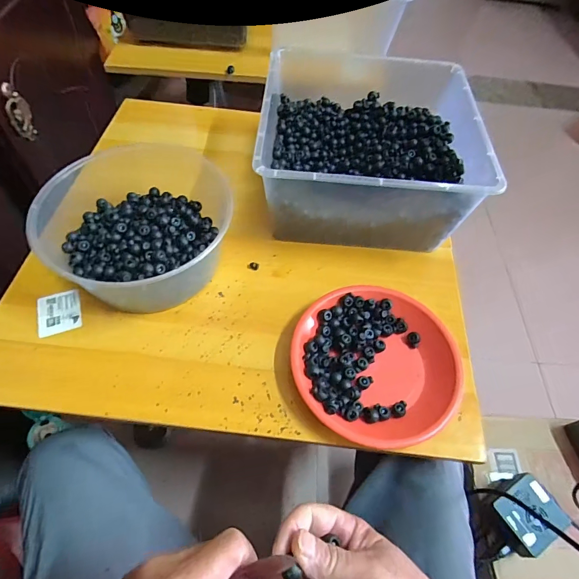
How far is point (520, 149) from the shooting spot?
1611mm

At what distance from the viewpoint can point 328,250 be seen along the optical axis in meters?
0.560

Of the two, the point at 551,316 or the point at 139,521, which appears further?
the point at 551,316

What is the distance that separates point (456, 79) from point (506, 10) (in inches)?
73.43

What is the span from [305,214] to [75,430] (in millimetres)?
396

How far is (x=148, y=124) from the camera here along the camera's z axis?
702 mm

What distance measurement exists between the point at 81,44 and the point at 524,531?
3.513 ft

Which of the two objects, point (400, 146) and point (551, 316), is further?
point (551, 316)

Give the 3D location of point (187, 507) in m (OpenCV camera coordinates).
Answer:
(-0.213, 0.457, 0.804)

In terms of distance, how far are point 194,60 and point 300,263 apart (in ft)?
1.825

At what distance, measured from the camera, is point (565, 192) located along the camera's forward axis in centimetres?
151.4

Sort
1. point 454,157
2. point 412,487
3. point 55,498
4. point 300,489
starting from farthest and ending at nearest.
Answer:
point 300,489 → point 454,157 → point 412,487 → point 55,498

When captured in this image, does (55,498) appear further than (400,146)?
No

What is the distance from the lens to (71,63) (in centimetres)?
70.0

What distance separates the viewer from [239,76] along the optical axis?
0.810m

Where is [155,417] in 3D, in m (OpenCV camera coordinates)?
(-0.147, 0.140, 0.420)

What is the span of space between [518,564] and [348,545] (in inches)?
14.61

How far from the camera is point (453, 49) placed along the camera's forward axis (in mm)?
2269

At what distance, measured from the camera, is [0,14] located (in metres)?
0.529

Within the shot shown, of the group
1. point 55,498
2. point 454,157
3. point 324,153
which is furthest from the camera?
point 324,153

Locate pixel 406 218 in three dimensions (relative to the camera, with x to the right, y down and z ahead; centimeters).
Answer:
(15.4, -9.4, 50.6)

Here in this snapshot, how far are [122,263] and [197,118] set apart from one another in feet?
1.274

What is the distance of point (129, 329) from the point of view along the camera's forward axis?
0.477 meters
